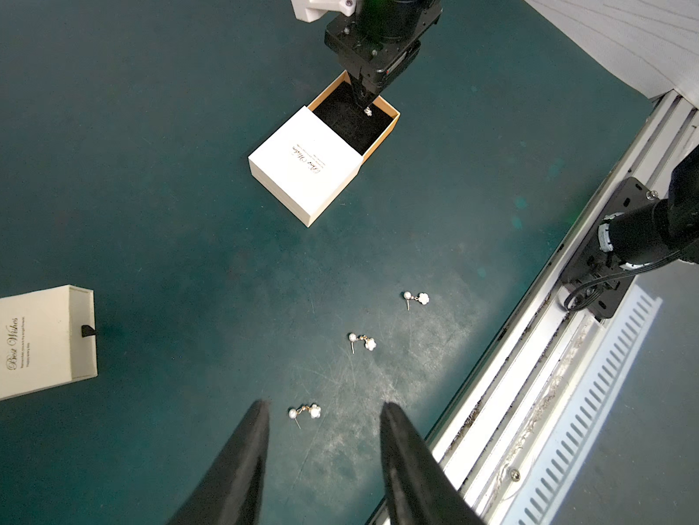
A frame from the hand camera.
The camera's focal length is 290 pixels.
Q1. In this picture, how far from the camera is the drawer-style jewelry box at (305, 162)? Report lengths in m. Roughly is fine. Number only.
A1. 0.32

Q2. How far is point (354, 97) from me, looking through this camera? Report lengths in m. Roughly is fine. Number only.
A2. 0.37

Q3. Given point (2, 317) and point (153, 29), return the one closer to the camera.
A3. point (2, 317)

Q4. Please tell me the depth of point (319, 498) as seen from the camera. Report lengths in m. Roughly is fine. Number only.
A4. 0.28

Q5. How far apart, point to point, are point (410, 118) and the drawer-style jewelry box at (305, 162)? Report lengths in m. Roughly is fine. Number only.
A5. 0.17

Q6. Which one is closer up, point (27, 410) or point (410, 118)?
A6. point (27, 410)

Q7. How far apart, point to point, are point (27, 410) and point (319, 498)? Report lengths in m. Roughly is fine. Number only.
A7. 0.28

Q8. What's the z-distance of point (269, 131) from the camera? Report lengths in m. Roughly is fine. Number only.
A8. 0.35

